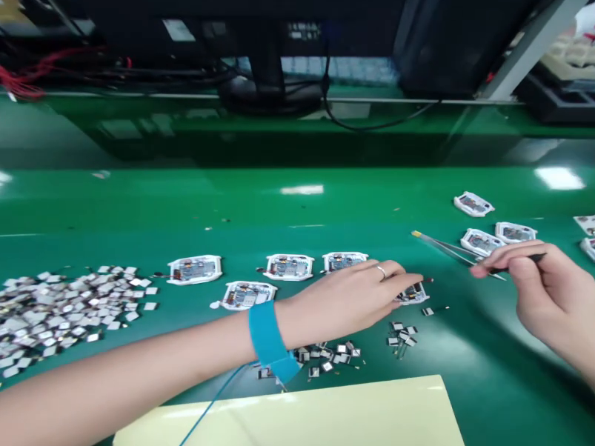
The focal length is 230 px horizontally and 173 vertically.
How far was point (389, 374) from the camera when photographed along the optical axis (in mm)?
176

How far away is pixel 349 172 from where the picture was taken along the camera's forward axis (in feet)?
2.39

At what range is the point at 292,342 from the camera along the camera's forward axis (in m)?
0.15

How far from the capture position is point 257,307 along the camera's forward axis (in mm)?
176

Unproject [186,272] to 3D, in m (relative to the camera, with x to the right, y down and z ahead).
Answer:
(-0.115, 0.071, 0.259)

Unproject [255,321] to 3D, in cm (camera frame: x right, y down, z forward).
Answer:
(-2.9, 9.5, 16.2)

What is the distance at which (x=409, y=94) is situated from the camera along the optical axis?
0.49 meters

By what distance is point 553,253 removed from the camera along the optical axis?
0.445 feet

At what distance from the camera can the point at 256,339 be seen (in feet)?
0.50

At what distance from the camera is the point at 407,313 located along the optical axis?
0.21 m

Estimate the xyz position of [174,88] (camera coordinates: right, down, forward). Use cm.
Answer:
(-21.6, -32.0, 50.5)

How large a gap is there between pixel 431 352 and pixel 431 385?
0.03 m

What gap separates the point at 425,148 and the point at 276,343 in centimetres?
74.0

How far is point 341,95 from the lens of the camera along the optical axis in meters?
0.53
